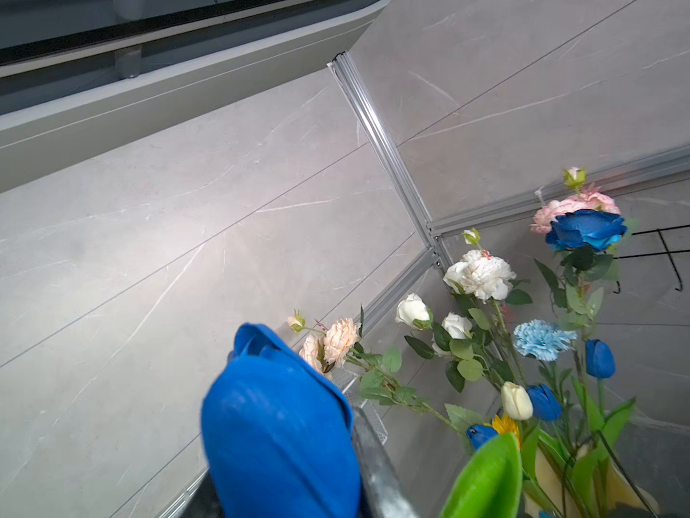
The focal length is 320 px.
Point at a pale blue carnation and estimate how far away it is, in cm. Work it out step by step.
Position in the image: (541, 339)
Opposite edges: (537, 358), (548, 323)
Apparent size = √((548 - 537)² + (358 - 323)²) = 37 px
Real size ≈ 4.8 cm
Distance = focal length · real size / apparent size = 320 · 4.8 / 37 = 41.5 cm
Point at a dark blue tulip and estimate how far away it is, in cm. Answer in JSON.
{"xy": [599, 355], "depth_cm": 41.3}
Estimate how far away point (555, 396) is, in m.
0.439
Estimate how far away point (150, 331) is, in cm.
52.2
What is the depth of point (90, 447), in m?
0.467
